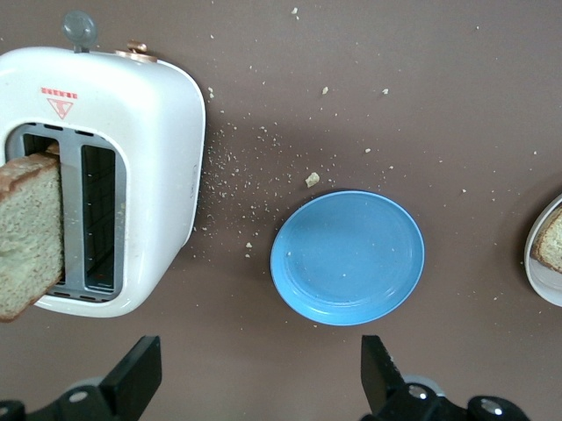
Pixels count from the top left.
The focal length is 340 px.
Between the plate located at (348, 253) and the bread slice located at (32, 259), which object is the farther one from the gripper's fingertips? the plate
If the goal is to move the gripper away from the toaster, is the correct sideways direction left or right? right
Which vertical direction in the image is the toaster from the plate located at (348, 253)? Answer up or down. up
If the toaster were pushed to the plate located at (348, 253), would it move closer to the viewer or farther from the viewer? farther
